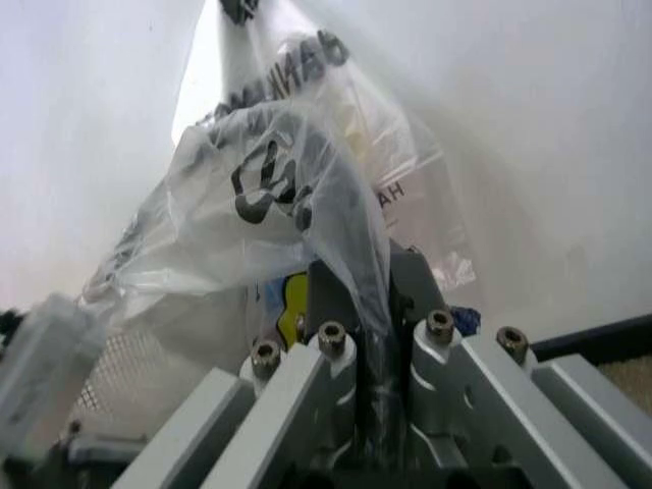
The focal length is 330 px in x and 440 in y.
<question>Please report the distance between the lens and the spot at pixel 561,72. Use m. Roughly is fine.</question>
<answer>0.37m.</answer>
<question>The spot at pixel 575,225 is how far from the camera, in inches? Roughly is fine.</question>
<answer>17in.</answer>
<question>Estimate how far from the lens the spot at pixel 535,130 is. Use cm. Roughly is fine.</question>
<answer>39cm.</answer>
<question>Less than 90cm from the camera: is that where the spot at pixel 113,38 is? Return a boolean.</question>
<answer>True</answer>
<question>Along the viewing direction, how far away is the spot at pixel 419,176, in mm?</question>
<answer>368mm.</answer>
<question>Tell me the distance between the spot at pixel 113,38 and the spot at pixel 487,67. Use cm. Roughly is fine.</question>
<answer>47cm.</answer>
